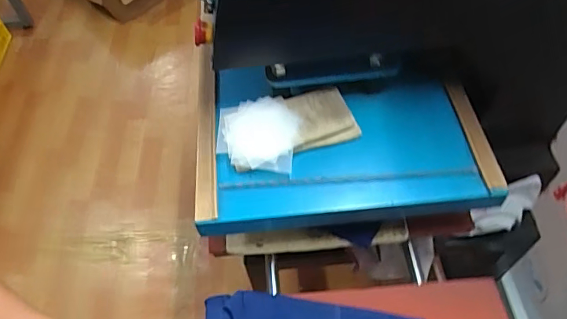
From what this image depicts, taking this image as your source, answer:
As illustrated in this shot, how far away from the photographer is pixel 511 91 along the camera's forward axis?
0.727m

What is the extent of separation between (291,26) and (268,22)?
29mm

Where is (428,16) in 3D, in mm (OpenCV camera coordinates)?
(185, -184, 582)

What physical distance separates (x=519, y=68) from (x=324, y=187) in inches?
13.82

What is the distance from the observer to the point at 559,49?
65.3 cm

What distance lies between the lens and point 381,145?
2.125ft

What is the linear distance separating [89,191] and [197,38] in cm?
121.9

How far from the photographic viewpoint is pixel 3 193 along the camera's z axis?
1769 mm

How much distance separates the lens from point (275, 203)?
0.607 metres

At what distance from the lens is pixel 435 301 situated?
2.130 ft

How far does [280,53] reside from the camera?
1.993ft

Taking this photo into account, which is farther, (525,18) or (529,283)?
(529,283)

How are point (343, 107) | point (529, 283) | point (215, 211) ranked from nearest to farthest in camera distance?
1. point (215, 211)
2. point (343, 107)
3. point (529, 283)

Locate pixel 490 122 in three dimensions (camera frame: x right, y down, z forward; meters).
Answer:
(0.348, -0.064, 0.780)

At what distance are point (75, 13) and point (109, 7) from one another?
0.238 meters

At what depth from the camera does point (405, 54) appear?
2.080 ft

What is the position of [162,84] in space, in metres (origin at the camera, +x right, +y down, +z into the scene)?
(-0.535, -0.333, 1.945)

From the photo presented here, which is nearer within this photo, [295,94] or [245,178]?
[245,178]

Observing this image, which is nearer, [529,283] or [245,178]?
[245,178]

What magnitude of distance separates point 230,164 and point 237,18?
195 millimetres

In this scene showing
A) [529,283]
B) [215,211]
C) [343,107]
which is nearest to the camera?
[215,211]

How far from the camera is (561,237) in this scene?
108.0 cm

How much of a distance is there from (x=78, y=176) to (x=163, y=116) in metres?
0.422
